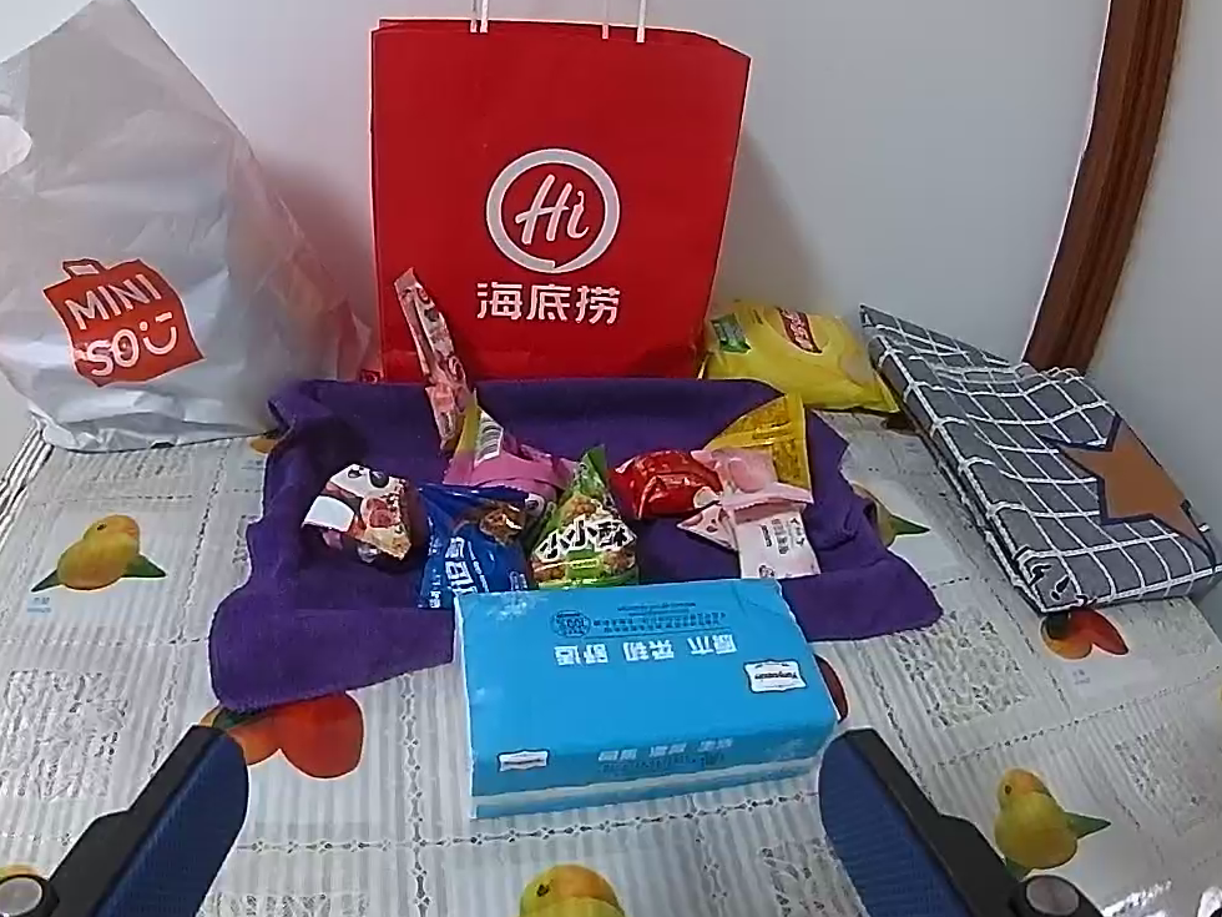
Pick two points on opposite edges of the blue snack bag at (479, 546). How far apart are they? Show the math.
True size ≈ 4.4 cm
Edges: (428, 546), (523, 547)
Size in the image = √((523 - 428)² + (547 - 546)²) = 95 px
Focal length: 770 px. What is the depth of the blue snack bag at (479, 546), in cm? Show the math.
Distance = focal length · true size / size in the image = 770 · 4.4 / 95 = 35.7 cm
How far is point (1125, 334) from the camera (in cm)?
59.1
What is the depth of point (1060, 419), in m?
0.577
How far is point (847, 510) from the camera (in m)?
0.429
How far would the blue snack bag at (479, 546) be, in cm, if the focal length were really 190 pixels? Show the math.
Distance = focal length · true size / size in the image = 190 · 4.4 / 95 = 8.8 cm
